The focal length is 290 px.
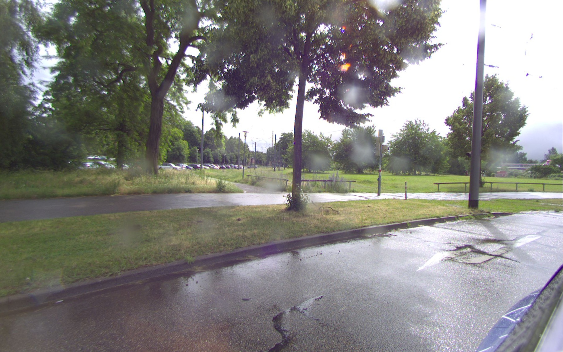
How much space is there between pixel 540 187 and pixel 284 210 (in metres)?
29.3

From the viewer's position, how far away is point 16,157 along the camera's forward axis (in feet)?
55.4

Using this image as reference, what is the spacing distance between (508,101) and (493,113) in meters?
2.60

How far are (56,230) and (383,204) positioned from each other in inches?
421

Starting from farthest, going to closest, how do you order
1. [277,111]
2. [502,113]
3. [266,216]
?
[502,113] > [277,111] > [266,216]

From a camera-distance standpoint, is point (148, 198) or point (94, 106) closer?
point (148, 198)

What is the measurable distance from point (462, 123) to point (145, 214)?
26630mm

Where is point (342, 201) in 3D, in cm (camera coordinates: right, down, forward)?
(288, 122, 1293)

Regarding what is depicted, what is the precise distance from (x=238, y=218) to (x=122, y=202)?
4693 millimetres

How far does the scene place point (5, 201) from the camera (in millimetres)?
9261

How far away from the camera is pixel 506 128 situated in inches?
928

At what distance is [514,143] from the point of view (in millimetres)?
24012

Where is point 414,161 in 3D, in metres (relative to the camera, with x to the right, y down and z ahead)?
(22.88, -1.78, 48.87)

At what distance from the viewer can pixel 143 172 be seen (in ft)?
53.1

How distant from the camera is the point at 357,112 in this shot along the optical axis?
9.35 m

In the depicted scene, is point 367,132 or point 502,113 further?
point 367,132

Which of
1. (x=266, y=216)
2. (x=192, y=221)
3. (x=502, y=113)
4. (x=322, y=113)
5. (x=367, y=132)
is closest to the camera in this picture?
(x=192, y=221)

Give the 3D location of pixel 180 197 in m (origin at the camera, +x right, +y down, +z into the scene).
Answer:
(-3.94, 0.97, 11.74)

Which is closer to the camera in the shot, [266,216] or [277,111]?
[266,216]

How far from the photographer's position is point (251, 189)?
1773cm

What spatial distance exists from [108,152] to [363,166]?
43.4 metres

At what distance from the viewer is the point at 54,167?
1891 cm

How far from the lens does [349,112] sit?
30.0 feet
